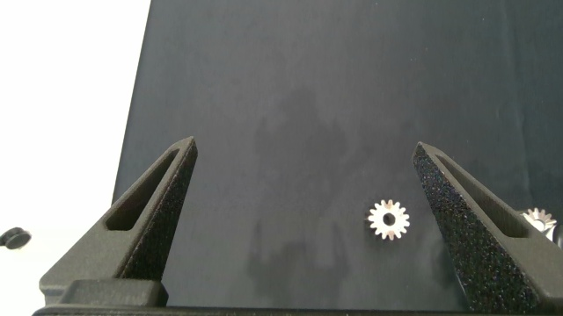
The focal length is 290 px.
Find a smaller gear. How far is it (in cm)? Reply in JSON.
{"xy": [388, 218], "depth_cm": 39.2}
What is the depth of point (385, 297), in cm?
36.6
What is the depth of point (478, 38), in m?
0.459
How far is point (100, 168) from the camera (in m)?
0.435
